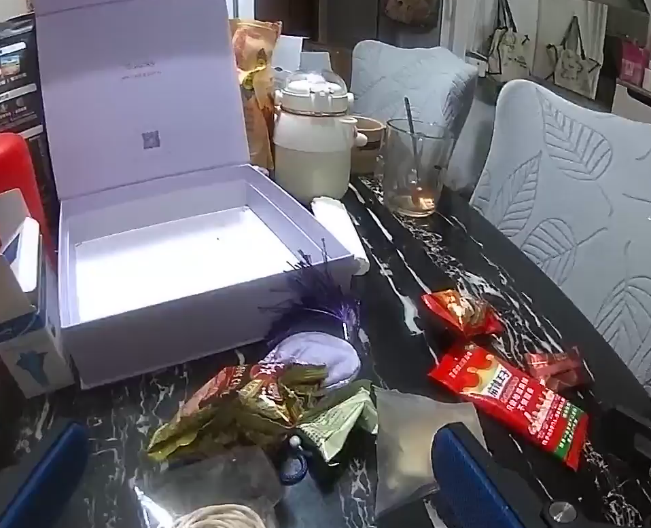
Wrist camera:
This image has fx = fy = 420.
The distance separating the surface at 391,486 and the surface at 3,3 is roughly 1061 millimetres.
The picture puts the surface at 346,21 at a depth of 3219 millimetres.
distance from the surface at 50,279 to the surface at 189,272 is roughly 133 millimetres
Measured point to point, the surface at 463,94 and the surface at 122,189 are 549 millimetres apart.
